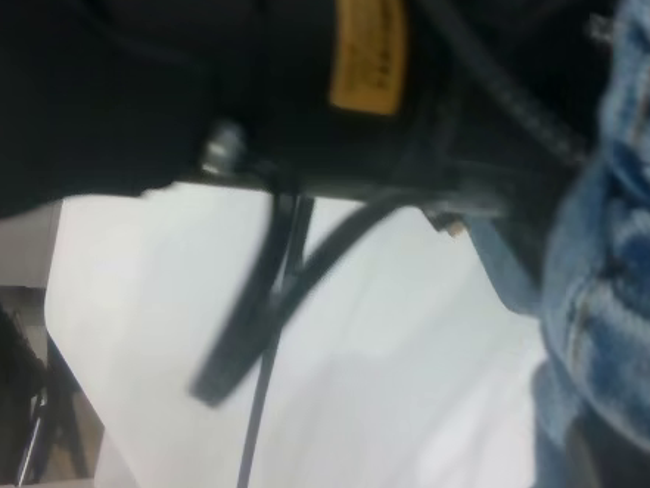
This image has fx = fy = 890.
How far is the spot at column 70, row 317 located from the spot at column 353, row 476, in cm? Around 46.7 centimeters.
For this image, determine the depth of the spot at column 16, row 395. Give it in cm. Around 286.1 centimeters.
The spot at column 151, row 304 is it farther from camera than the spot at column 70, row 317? No.
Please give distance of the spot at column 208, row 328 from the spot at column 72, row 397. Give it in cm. Around 237.6 centimeters.
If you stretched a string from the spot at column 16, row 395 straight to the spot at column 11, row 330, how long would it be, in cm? Around 21.3 centimeters.
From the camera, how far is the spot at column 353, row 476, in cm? Around 46.8 centimeters.
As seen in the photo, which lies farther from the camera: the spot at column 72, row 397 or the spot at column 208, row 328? The spot at column 72, row 397.
